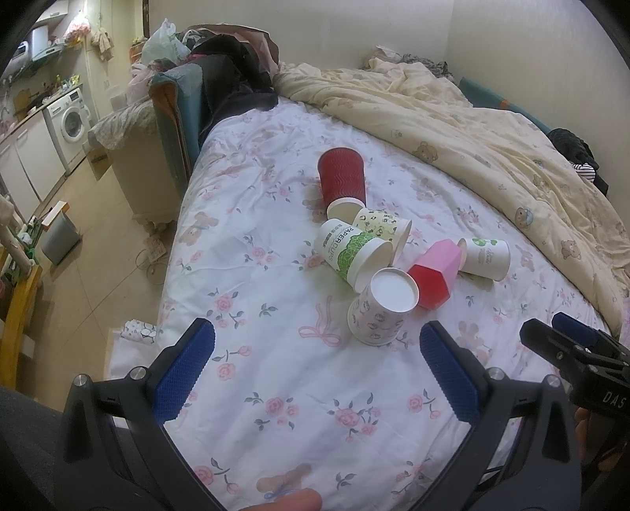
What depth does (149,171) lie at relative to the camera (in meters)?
0.64

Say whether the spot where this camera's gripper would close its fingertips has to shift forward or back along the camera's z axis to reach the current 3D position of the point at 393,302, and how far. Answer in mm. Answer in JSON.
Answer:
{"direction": "forward", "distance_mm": 93}

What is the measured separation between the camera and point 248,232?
0.33 metres

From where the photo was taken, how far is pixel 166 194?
738 mm

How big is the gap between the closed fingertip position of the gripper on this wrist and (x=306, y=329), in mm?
144

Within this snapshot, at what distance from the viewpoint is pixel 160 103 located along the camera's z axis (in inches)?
13.70

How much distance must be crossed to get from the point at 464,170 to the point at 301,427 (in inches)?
23.11

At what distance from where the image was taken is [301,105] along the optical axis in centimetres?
76.6

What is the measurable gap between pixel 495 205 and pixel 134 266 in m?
1.28

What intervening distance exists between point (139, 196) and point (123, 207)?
0.53m

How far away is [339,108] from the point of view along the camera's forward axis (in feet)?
2.15

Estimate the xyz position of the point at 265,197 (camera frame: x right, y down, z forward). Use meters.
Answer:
(-0.085, -0.091, 0.391)

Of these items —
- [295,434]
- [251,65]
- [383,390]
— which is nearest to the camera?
[295,434]

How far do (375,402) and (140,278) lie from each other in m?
0.99

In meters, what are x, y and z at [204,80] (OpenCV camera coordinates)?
(-0.281, -0.435, 0.448)

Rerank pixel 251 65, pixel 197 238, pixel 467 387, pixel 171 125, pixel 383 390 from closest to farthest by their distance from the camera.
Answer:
pixel 467 387 → pixel 383 390 → pixel 197 238 → pixel 171 125 → pixel 251 65

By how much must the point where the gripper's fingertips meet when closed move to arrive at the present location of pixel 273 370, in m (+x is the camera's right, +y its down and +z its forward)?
(-0.044, 0.086, 0.094)

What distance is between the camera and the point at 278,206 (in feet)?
1.27

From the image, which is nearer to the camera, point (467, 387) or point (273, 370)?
point (467, 387)

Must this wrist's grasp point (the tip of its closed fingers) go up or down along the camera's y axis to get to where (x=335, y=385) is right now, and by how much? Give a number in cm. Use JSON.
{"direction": "down", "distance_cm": 10.3}

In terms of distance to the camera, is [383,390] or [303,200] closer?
[383,390]

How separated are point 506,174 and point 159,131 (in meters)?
0.87

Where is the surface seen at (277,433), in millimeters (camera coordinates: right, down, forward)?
(-37, 169, 179)

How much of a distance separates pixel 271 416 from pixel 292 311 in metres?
0.12

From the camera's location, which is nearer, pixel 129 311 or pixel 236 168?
pixel 236 168

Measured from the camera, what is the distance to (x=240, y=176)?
0.43m

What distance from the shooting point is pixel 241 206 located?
1.197 feet
